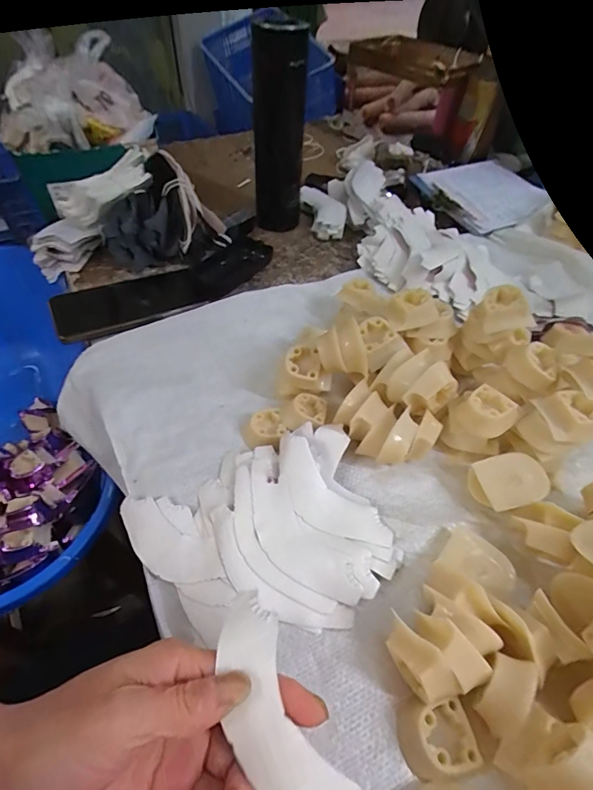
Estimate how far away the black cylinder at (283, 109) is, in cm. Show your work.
Edge pixels: (281, 13), (279, 232)
Real size ≈ 28.8 cm
Apparent size = √((281 − 279)² + (232 − 13)²) = 219 px
Focal length ≈ 410 px
Distance from the camera = focal length × real size / apparent size = 410 × 28.8 / 219 = 53.9 cm
